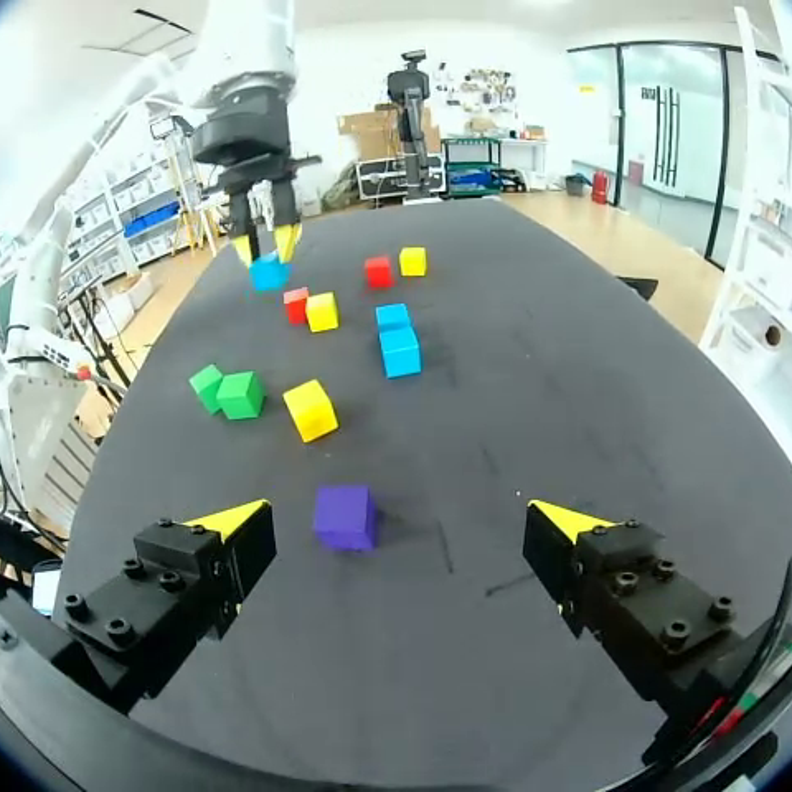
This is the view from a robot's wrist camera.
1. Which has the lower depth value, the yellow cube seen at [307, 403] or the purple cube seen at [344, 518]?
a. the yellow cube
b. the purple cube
b
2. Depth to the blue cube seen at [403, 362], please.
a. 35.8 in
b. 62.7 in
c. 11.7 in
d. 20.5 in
c
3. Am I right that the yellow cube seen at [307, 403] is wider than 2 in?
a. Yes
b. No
b
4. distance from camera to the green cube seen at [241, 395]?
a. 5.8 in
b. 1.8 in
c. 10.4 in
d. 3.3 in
c
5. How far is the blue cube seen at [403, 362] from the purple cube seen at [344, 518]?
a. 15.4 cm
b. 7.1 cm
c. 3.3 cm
a
